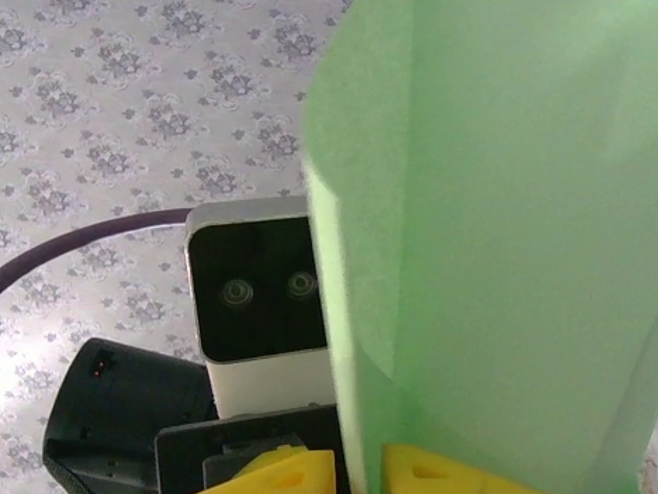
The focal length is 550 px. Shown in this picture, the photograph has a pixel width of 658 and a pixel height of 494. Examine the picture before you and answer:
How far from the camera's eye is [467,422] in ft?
0.382

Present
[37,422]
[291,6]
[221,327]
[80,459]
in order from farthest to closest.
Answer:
[37,422] → [291,6] → [80,459] → [221,327]

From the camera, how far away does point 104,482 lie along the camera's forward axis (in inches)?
8.64

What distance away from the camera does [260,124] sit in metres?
0.650

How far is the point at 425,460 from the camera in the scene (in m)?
0.082

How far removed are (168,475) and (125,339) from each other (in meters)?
0.571

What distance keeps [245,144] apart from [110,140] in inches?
6.10

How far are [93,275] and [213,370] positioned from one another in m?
0.564

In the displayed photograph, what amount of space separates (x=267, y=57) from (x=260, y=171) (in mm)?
130

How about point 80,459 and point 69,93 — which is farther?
point 69,93

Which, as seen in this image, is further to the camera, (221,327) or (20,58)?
(20,58)

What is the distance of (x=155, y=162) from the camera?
65.3cm

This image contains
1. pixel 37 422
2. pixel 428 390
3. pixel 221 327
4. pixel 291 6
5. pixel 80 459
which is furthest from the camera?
pixel 37 422

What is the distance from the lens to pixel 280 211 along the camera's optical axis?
0.509 ft

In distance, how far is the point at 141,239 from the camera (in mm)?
663

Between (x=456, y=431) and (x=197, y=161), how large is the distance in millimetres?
585

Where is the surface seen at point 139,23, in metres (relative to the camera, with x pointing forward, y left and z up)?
(0.634, 0.213, 0.252)

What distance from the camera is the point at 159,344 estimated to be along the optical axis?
680mm

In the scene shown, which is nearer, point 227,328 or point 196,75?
point 227,328

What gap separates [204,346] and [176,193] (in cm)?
52.8

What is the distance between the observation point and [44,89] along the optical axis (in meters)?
0.641

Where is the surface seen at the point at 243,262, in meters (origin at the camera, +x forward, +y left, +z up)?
(0.154, 0.024, -0.004)

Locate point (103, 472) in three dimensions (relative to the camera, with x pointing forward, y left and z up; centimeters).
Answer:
(21.5, 8.8, -8.8)
